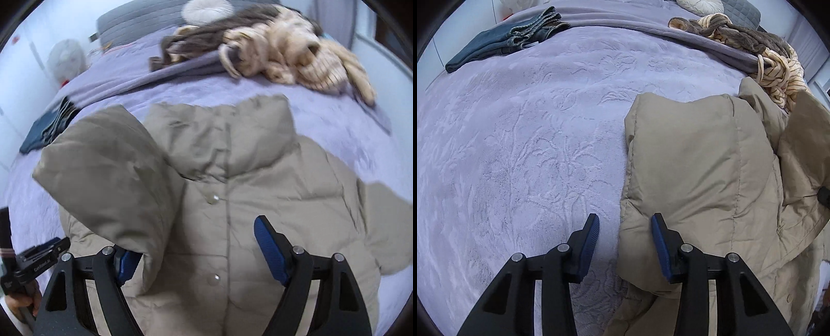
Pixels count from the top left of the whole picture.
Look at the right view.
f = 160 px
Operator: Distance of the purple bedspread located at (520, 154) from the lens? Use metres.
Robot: 0.119 metres
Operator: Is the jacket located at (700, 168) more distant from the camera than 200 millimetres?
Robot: No
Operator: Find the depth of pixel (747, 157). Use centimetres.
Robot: 11.7 centimetres
